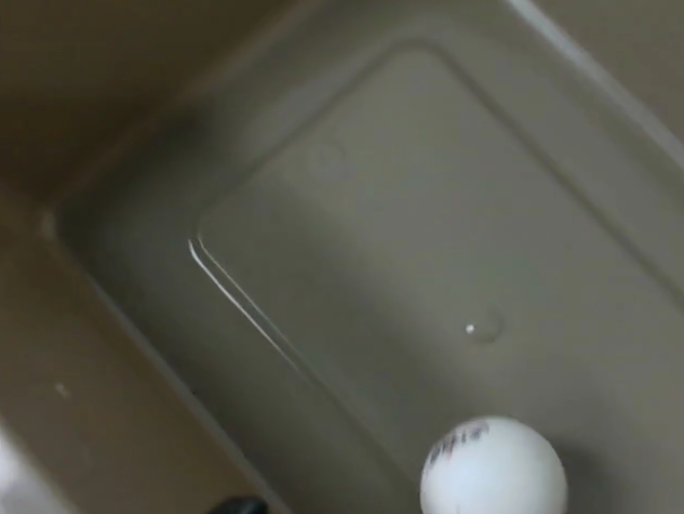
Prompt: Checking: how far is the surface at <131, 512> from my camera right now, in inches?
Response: ~8.4 inches

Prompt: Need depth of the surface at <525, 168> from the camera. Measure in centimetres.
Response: ~29.3 centimetres

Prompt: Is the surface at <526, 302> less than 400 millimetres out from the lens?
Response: yes

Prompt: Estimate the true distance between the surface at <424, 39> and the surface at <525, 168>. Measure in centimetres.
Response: ~5.2 centimetres

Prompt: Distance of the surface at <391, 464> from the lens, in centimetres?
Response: ~27.6 centimetres

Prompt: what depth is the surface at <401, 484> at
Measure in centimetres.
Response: ~27.4 centimetres

